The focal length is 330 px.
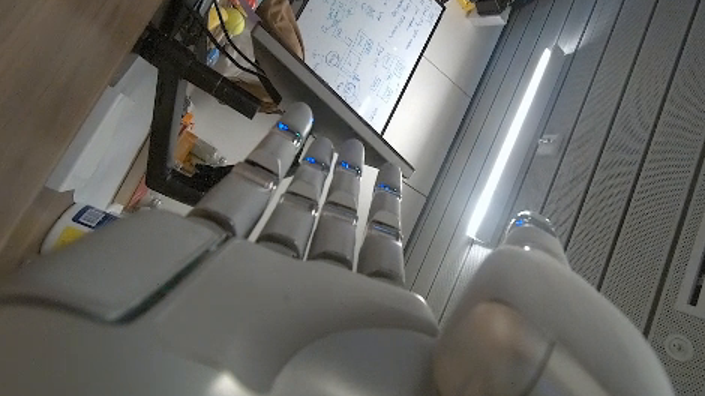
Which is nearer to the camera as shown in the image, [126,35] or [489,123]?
[126,35]

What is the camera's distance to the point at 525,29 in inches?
94.58

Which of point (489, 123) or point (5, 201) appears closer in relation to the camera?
point (5, 201)

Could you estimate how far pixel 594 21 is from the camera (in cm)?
185.3

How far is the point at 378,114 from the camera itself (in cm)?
210.9

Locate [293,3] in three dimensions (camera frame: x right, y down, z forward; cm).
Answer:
(-32.4, -102.5, 190.6)

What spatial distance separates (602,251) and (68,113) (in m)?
1.696

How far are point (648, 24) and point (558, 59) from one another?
48.4 cm

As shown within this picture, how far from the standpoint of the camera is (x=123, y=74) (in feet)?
1.648

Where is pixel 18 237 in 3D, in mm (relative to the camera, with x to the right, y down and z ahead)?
(-464, 50, 541)

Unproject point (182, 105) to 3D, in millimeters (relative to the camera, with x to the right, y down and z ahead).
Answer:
(-276, -143, 587)

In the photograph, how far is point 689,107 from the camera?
1228 mm

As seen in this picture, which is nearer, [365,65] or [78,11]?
[78,11]

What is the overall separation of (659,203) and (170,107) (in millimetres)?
1667

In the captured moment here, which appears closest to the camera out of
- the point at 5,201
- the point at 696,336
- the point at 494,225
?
the point at 5,201

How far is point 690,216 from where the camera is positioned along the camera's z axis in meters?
1.094

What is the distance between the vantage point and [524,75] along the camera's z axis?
220.4 centimetres

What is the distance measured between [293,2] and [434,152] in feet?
4.525

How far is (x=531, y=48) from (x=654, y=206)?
1.488 metres

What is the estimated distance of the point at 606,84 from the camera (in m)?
1.610

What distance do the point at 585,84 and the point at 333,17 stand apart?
152.2 centimetres

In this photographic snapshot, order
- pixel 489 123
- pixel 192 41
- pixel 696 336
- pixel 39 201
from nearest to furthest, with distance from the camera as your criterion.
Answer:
pixel 39 201 → pixel 192 41 → pixel 696 336 → pixel 489 123

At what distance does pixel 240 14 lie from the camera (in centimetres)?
89.2
